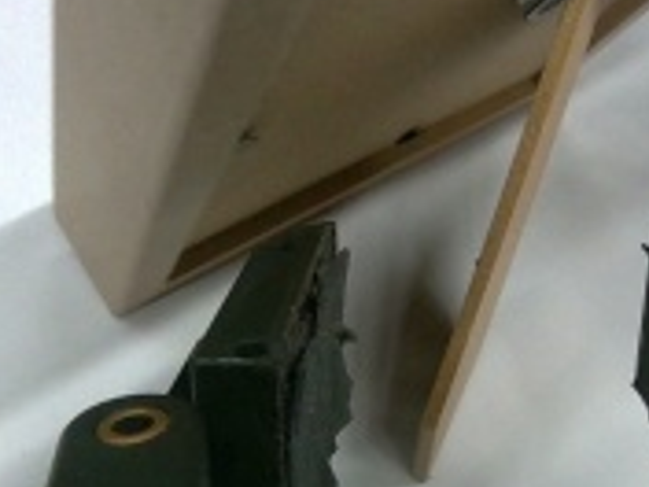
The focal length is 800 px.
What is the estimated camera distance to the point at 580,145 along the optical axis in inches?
7.71

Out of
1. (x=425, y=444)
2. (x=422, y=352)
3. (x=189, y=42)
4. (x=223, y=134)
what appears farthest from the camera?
(x=422, y=352)

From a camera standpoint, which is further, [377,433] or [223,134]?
[377,433]

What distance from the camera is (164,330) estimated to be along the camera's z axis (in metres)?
0.159

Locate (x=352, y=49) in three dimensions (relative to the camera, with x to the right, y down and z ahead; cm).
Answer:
(0.3, -2.2, 9.0)

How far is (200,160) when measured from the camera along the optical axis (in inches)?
3.22

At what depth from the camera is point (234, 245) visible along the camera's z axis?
15.8cm

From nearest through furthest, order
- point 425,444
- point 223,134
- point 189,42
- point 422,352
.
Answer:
point 189,42 < point 223,134 < point 425,444 < point 422,352

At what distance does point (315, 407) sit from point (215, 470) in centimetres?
1.4

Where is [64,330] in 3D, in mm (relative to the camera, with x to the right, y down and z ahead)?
(-48, 16, 158)

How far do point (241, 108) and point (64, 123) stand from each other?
0.098ft

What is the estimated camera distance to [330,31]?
0.088 m

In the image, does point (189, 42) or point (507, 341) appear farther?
point (507, 341)

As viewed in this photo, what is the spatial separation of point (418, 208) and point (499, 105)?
31mm

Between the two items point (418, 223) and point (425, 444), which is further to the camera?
point (418, 223)

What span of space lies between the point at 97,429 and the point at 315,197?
0.100 m

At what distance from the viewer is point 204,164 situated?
0.083 meters

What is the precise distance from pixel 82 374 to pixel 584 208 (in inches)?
4.52

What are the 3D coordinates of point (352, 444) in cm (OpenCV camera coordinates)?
(0.5, 3.7, 14.7)

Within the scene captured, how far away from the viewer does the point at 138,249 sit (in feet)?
0.357

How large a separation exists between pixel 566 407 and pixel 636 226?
53 millimetres

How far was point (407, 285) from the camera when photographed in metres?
0.168

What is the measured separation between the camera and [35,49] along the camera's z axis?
200 mm
